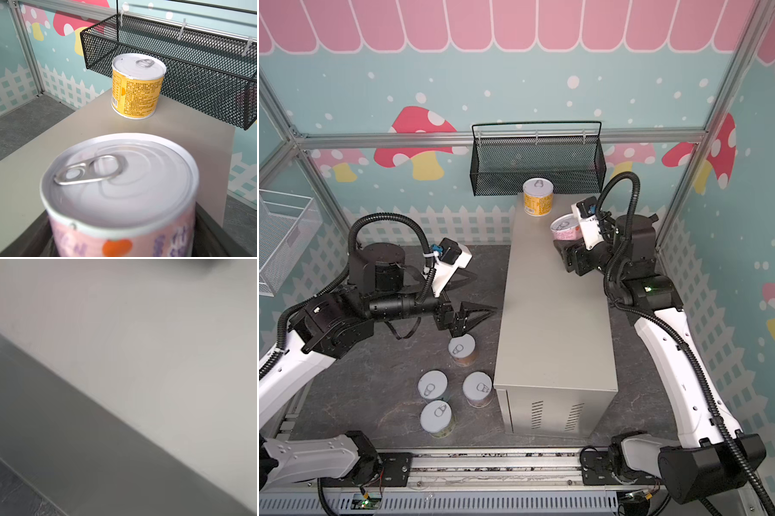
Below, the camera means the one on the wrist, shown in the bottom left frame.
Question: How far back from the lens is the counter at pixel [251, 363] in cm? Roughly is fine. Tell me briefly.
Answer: Roughly 18 cm.

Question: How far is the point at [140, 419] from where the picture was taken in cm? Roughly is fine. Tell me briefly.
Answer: The depth is 17 cm.

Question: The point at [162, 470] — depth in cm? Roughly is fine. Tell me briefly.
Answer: Approximately 17 cm.

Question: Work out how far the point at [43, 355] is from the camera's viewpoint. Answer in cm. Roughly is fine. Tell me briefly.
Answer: I'd estimate 20 cm.

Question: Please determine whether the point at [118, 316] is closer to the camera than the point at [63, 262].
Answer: Yes.

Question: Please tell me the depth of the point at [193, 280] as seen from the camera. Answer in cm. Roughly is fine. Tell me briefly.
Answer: That's 23 cm.

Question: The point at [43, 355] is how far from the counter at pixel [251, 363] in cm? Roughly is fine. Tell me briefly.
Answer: About 11 cm.

